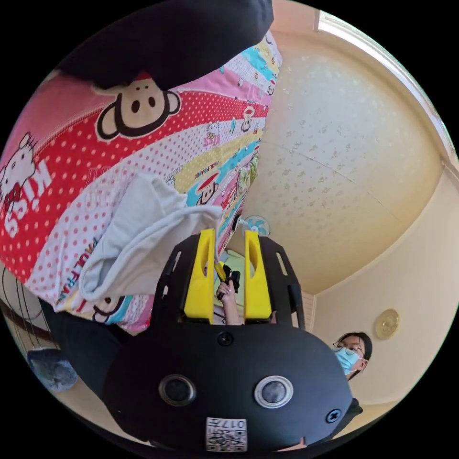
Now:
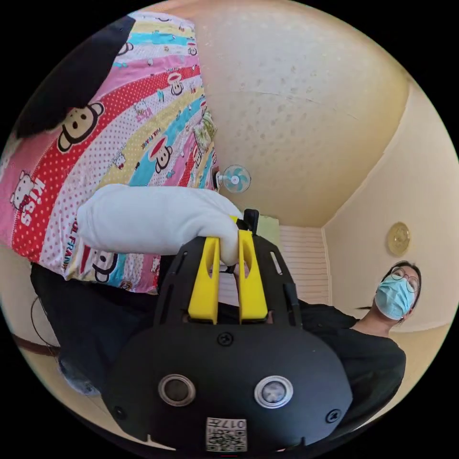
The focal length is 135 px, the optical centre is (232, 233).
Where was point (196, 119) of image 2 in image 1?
[246, 161]
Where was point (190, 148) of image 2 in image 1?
[230, 189]
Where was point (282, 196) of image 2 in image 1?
[289, 257]
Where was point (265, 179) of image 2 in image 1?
[280, 237]
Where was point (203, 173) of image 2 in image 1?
[229, 214]
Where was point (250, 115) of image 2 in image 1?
[293, 175]
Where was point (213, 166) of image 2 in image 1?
[239, 208]
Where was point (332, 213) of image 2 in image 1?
[329, 285]
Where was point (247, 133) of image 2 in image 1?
[283, 191]
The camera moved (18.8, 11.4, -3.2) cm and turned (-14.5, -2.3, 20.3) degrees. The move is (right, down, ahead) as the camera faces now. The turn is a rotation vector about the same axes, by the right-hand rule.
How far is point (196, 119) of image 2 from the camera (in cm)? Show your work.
Match in image 1: (246, 161)
Lens distortion: too large to triangulate
Depth ≈ 84.9 cm
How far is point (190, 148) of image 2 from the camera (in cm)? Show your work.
Match in image 1: (230, 189)
Lens distortion: too large to triangulate
Depth ≈ 87.6 cm
